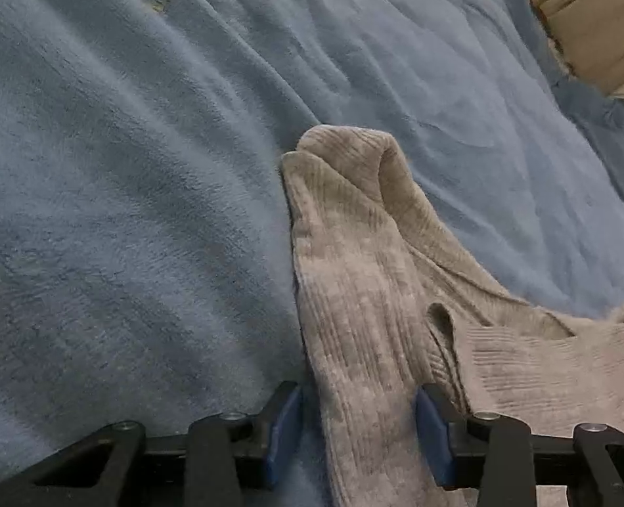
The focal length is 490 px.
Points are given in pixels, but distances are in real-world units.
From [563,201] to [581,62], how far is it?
5.364 ft

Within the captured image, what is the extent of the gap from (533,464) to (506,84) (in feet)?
1.878

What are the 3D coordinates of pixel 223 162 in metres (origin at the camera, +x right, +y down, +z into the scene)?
(-0.030, -0.030, 0.160)

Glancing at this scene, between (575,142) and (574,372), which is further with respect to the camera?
(575,142)

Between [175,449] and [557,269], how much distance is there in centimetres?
31.5

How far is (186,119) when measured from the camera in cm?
15.6

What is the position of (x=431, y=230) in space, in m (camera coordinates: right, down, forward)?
(0.054, -0.011, 0.217)

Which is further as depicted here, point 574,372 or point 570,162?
point 570,162

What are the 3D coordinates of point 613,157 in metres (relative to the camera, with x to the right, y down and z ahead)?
(0.849, -0.289, 1.182)

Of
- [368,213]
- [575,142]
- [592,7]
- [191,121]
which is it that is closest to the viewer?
[191,121]

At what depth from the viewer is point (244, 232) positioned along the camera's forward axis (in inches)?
6.00

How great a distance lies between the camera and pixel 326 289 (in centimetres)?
16.2

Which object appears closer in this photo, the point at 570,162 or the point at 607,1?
the point at 570,162

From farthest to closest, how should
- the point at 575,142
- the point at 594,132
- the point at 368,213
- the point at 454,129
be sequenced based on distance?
the point at 594,132 → the point at 575,142 → the point at 454,129 → the point at 368,213

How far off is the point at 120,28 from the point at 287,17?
5.85 inches

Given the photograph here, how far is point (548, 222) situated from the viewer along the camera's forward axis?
1.181ft

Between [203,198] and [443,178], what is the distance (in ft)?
0.610

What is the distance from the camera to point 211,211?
0.146 meters

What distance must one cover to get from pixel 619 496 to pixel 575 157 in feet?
1.941

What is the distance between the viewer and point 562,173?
1.504ft

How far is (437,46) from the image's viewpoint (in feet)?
1.468

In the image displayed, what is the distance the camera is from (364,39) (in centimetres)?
32.7

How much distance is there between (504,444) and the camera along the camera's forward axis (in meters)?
0.087
